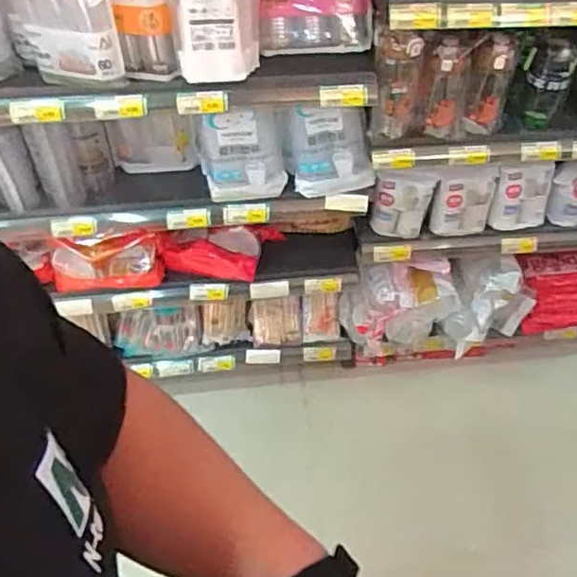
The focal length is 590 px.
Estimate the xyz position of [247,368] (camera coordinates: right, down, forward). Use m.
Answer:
(-0.107, 0.209, 1.659)

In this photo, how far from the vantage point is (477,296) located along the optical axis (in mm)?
1409

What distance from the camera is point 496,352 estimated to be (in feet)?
5.677

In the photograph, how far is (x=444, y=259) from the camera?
133.7 centimetres

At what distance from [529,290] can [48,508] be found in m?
1.446

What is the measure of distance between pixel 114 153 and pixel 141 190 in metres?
0.111

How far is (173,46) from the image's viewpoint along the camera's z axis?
95.5 centimetres

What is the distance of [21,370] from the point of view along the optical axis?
0.933 ft

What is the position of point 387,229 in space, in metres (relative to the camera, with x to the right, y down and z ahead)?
(0.220, -0.133, 1.303)

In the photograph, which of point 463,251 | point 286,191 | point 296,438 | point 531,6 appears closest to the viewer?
point 531,6

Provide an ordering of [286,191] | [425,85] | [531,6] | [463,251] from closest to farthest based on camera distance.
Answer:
[531,6], [425,85], [286,191], [463,251]

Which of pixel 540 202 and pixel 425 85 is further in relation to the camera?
pixel 540 202

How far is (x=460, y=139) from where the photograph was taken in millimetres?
1135

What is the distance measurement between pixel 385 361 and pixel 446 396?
188 mm

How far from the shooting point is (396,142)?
113.3 cm

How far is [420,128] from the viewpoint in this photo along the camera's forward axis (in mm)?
1113

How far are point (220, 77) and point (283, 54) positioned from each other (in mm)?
129

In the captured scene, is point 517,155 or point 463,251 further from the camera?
point 463,251

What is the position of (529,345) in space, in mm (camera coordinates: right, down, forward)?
(700, 164, 1710)

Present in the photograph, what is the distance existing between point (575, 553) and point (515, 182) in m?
1.217

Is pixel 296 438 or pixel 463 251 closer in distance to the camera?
pixel 463 251

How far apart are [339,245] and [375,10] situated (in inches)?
24.11

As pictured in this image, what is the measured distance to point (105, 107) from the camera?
39.22 inches
